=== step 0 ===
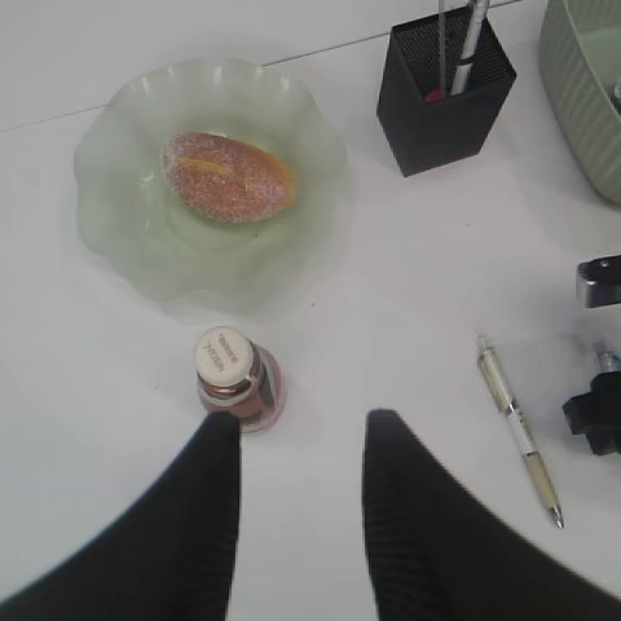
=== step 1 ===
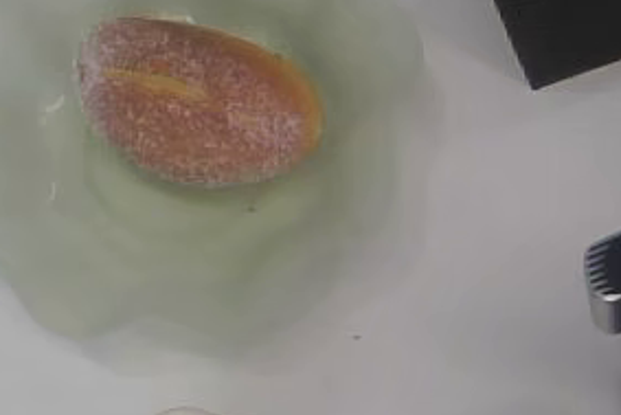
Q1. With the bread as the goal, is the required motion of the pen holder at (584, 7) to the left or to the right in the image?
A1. Left.

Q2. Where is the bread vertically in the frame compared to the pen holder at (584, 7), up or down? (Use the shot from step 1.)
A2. Down.

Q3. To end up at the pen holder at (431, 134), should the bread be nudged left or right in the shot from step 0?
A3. Right.

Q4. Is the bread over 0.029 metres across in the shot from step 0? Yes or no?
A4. Yes.

